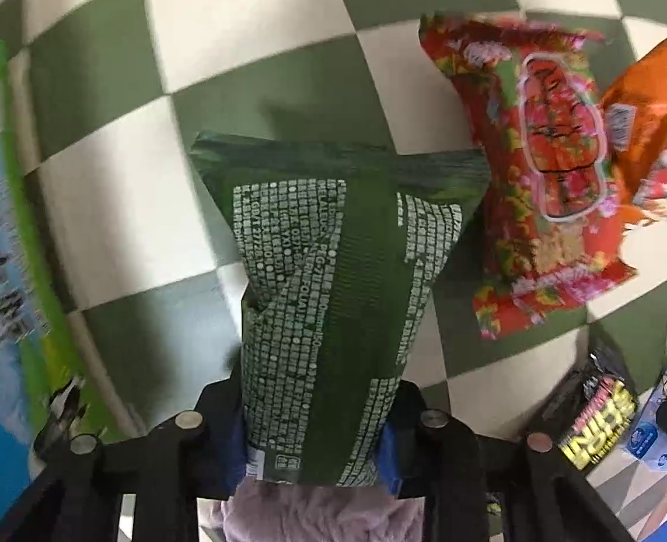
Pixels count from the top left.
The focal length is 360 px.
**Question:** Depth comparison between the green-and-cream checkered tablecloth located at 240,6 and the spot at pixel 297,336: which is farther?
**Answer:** The green-and-cream checkered tablecloth located at 240,6, it's more distant.

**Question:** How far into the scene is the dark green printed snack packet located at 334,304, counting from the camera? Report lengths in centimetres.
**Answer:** That's 7.8cm.

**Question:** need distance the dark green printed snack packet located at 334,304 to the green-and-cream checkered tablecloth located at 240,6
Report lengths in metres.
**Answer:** About 0.127m.

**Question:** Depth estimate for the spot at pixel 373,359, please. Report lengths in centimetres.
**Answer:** 8.1cm, roughly.

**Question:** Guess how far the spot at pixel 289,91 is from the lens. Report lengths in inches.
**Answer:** The depth is 4.9in.

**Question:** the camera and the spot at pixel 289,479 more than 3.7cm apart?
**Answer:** yes

